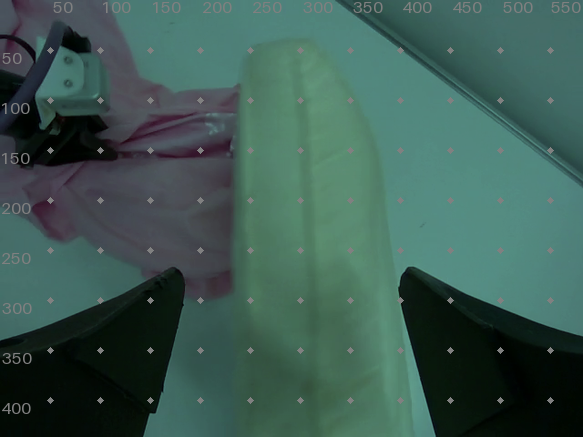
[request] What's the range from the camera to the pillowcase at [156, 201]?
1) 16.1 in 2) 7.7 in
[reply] 1) 16.1 in
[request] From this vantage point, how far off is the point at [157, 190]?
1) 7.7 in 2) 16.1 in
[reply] 2) 16.1 in
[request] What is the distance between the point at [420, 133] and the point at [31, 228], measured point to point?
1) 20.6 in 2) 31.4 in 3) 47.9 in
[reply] 1) 20.6 in
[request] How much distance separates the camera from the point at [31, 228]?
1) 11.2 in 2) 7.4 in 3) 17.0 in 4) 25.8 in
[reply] 3) 17.0 in
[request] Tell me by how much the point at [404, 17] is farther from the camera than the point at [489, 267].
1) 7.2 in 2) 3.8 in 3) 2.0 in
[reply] 2) 3.8 in
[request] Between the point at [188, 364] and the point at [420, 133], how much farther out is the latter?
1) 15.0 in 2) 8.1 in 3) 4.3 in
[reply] 3) 4.3 in
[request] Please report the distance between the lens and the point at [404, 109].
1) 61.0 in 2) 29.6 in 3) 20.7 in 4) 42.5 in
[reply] 3) 20.7 in
